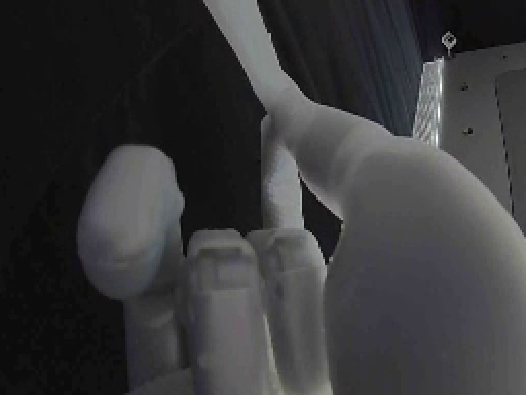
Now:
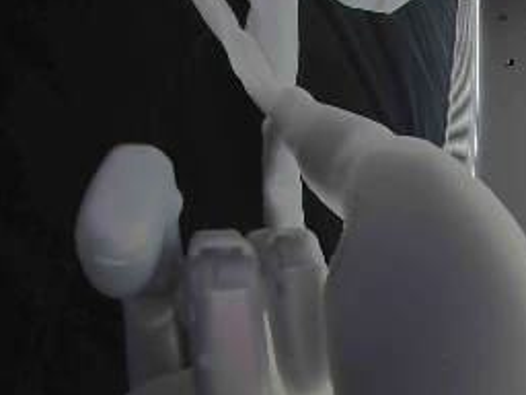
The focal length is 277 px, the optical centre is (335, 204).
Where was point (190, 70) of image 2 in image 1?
[131, 94]
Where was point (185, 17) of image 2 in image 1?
[136, 37]
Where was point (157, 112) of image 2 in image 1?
[91, 131]
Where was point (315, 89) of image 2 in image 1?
hidden
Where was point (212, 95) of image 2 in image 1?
[152, 125]
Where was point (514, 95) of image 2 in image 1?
[470, 164]
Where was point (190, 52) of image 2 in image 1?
[134, 75]
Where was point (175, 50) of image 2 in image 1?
[119, 70]
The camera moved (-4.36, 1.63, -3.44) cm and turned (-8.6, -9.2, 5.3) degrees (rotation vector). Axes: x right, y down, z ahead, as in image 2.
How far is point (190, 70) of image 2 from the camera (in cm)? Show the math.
Same point in image 1: (131, 94)
Lens distortion: too large to triangulate
Estimated depth ~ 53.3 cm
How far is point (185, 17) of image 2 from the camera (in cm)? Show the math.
Same point in image 1: (136, 37)
Lens distortion: too large to triangulate
Estimated depth ~ 51.1 cm
